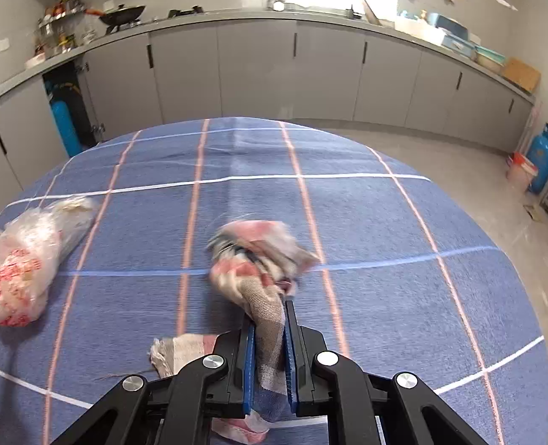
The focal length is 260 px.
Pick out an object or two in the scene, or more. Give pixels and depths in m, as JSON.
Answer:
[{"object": "wadded checked rag", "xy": [260, 260], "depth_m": 0.118}, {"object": "round table", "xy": [374, 230], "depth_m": 0.183}]

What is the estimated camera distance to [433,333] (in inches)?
4.95

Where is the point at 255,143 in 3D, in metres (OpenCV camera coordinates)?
(-0.019, -0.082, 0.263)

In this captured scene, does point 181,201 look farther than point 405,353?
Yes

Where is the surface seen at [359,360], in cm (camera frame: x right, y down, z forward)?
(4.6, 7.2, 11.9)

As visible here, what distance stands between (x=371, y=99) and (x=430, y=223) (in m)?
1.65

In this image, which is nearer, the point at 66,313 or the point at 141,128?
the point at 66,313

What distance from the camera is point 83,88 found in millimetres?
1149

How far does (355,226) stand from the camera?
7.30 inches

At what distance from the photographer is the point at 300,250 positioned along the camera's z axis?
128 mm

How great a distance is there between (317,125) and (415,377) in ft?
5.72

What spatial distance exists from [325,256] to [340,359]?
0.10 metres

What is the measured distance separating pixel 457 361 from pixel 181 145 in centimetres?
30.6

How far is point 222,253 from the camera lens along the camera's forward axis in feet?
0.40

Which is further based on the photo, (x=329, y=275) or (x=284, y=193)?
(x=284, y=193)

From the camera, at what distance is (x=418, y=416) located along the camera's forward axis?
4.5 cm

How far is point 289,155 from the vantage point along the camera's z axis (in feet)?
0.81

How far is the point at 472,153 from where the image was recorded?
1.72m
